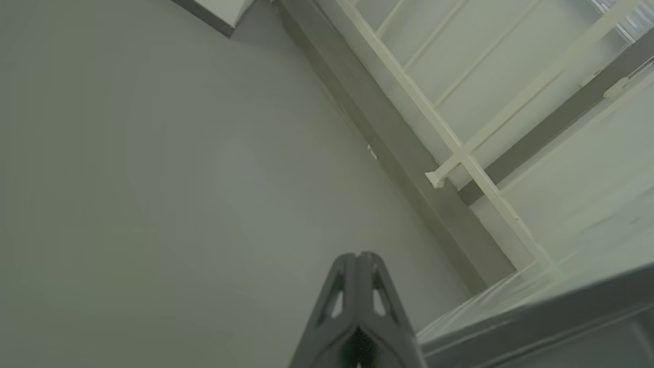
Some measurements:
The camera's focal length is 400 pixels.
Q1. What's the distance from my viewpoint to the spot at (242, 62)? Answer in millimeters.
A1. It's 1372 mm away.

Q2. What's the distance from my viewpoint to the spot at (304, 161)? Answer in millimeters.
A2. It's 1286 mm away.

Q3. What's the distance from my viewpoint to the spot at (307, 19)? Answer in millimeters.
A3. It's 1658 mm away.

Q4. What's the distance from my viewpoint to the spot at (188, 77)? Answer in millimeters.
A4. It's 1145 mm away.

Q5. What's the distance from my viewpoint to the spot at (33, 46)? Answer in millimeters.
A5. It's 862 mm away.

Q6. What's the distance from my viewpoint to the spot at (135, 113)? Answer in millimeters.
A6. It's 948 mm away.

